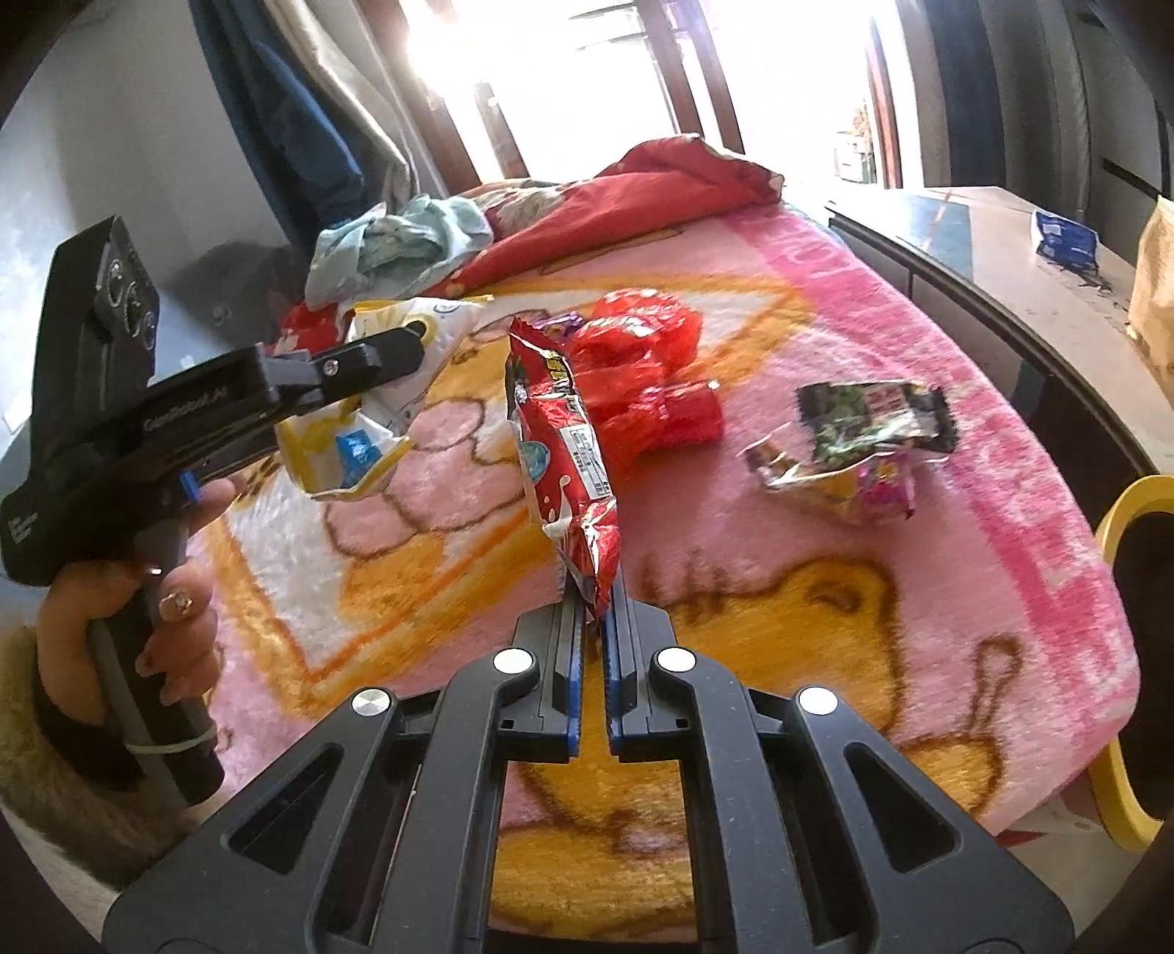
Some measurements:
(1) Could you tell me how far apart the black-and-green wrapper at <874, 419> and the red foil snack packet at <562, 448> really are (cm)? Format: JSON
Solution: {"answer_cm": 15.5}
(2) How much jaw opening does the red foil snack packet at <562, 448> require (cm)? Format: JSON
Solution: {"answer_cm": 2.3}
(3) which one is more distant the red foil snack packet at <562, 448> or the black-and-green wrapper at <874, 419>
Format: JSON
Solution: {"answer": "black-and-green wrapper"}
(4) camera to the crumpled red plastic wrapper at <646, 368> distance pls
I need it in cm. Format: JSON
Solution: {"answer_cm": 20.4}
